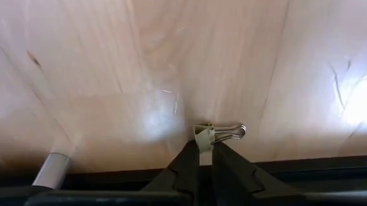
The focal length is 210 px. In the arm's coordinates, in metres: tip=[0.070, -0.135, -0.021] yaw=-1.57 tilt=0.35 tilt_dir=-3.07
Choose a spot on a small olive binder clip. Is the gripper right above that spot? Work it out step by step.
Small olive binder clip: at (205, 133)
Going straight down, the gripper lands at: (198, 149)
Gap right in the image ≈ 0.003 m
Gap up in the image ≈ 0.015 m
Image right, in the arm's axes = (cos(yaw), sin(yaw)) = (cos(-1.57), sin(-1.57)) = (0.001, -1.000)
Image up, in the arm's axes = (-sin(yaw), cos(yaw)) = (1.000, 0.001)
Move = gap right × image right + gap up × image up = 0.003 × (0.001, -1.000) + 0.015 × (1.000, 0.001) = (0.015, -0.003) m
Goal = tip + move = (0.070, -0.135) + (0.015, -0.003) = (0.085, -0.138) m
Distance to move = √(0.015² + (-0.003)²) = 0.015 m
Lined up (within 0.02 m)? 0.015 < 0.02, so yes
